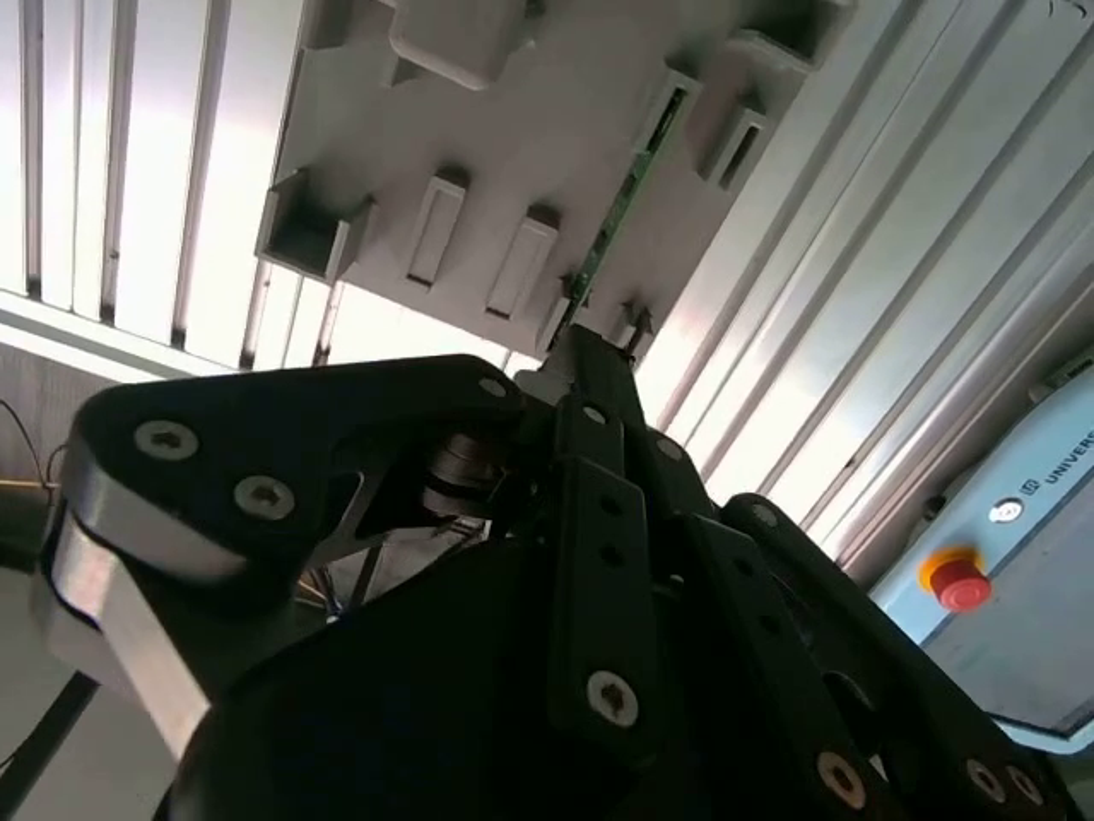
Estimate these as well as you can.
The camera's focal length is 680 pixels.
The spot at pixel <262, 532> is 29 cm above the table.
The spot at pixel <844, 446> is 0 cm above the table.
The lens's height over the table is 34 cm.
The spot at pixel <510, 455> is 24 cm above the table.
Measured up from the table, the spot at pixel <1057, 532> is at 4 cm.
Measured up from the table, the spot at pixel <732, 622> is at 28 cm.
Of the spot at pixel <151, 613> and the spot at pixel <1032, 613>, the spot at pixel <151, 613> is higher.
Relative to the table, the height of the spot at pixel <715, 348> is 0 cm.
